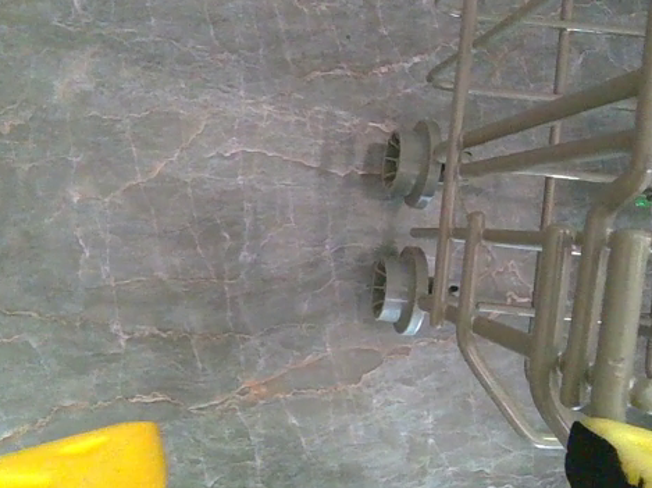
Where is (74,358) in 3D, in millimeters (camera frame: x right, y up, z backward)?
(-99, -45, -220)

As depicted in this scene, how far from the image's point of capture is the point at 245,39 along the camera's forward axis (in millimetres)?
229

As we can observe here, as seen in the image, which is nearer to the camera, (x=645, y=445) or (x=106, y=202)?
(x=645, y=445)

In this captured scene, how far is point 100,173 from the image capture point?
0.22 m

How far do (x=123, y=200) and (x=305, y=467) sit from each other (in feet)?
0.45

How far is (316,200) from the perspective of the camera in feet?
0.77

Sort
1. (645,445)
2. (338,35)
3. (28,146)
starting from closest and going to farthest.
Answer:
(645,445)
(28,146)
(338,35)

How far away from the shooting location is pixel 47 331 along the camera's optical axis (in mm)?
218

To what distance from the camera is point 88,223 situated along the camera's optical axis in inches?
8.66

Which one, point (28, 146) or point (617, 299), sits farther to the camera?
point (28, 146)

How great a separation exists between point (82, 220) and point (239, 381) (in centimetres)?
9.0

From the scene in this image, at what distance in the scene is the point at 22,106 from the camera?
215 millimetres

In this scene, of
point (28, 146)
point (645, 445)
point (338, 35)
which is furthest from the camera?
point (338, 35)

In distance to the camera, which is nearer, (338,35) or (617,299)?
(617,299)

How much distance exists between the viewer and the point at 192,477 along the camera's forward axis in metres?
0.23

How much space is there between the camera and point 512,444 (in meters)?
0.26

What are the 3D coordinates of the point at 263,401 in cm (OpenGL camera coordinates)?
(-2.6, -6.7, -23.3)

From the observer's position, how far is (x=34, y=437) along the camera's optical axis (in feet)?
0.71

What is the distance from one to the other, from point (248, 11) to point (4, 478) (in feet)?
0.66

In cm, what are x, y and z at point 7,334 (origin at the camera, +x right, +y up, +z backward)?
(-12.2, -3.5, -21.6)

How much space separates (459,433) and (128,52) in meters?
0.22

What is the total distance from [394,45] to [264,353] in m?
0.15

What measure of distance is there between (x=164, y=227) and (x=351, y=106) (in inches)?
3.68
